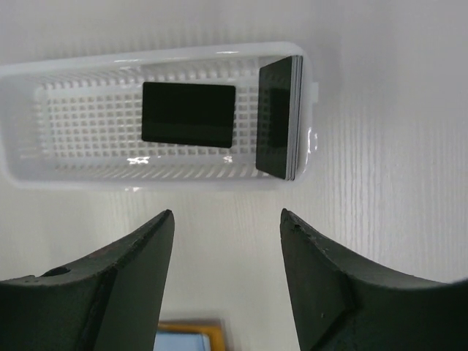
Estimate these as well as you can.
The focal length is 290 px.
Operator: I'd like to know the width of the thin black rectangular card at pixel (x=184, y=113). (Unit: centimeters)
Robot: 5.3 centimetres
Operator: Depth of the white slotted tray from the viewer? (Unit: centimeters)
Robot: 27.6 centimetres
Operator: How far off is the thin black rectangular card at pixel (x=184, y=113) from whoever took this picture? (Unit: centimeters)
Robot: 25.6 centimetres
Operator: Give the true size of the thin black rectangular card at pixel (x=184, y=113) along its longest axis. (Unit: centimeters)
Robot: 8.4 centimetres
